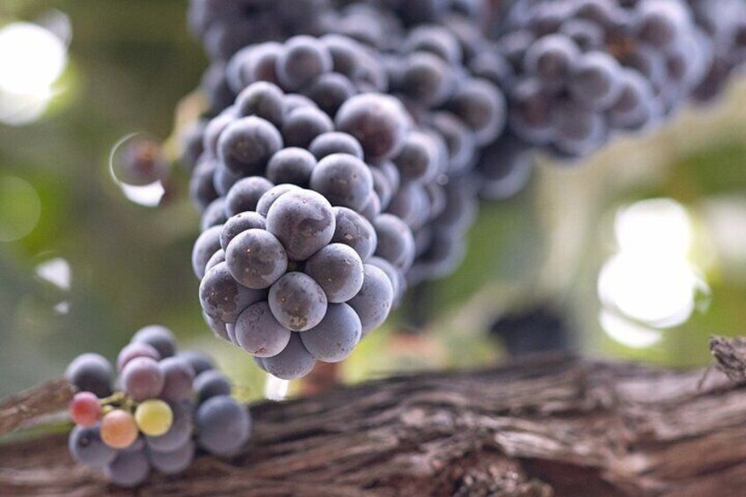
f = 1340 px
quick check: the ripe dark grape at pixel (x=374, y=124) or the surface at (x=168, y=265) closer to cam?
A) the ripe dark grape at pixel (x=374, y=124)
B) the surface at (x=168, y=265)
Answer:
A)
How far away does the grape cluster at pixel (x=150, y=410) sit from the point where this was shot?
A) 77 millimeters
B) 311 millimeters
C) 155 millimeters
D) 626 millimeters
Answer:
B)
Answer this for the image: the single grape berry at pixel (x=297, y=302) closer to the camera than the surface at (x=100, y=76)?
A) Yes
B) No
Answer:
A)
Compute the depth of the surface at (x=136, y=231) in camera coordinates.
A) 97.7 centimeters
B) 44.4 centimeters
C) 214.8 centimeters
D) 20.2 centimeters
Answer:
B)
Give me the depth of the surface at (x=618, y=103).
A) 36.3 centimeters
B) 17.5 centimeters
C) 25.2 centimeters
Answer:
A)
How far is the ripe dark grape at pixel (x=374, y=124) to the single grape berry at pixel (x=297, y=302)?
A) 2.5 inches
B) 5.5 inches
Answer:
A)
